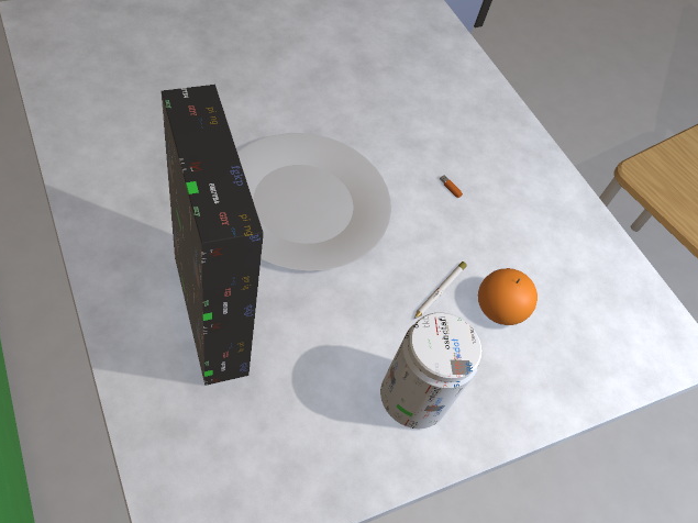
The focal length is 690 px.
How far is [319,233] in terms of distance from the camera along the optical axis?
1005 millimetres

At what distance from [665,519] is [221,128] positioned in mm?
1525

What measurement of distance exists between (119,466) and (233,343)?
19.6 centimetres

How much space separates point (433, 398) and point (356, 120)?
54.8 cm

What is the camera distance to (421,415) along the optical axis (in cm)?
82.4

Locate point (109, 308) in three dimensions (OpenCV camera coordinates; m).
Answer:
(-0.316, 0.062, 0.885)

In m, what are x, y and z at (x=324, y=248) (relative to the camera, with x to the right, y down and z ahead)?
(-0.035, -0.018, 0.985)

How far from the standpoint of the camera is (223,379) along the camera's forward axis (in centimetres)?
85.1

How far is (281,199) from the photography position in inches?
40.52

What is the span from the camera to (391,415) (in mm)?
859

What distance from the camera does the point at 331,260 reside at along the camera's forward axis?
0.968 m

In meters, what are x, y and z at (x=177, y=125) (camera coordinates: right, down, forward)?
(-0.170, -0.135, 0.669)

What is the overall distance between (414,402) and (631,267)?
1.533 ft

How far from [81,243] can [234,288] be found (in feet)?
1.205

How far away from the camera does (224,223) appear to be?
61.2 cm

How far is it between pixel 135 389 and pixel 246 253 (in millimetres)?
308

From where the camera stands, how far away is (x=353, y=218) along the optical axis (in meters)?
1.030

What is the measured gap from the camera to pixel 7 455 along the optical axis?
4.354 feet
